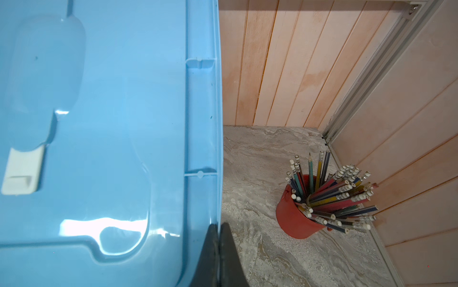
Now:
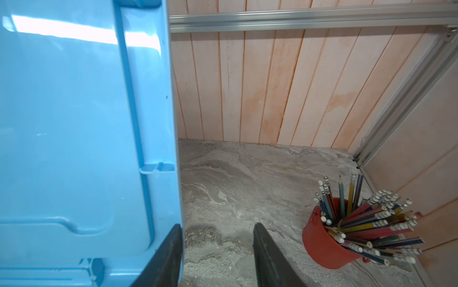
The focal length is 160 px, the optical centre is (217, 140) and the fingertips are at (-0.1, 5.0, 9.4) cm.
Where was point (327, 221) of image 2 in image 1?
[297, 198]
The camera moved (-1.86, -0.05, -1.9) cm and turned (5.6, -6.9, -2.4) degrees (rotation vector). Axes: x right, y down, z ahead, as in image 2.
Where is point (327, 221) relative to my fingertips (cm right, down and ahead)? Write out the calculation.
In image 1: (297, 198)
Lens distortion: small
With the camera's turn undone = (297, 198) rotated by (-5.6, 6.9, 2.4) degrees = (324, 226)
Parallax in y = 226 - 221 = 5 px, too small to triangulate
Estimated depth ≈ 25.6 cm
Right of the camera ≈ 17.7 cm
Down from the camera ≈ 12.1 cm
From the fingertips = (right, down, depth) - fingertips = (17.7, 12.1, 25.6) - (-0.1, 5.0, 9.4) = (17.8, 7.1, 16.2) cm
Between the fingers? no
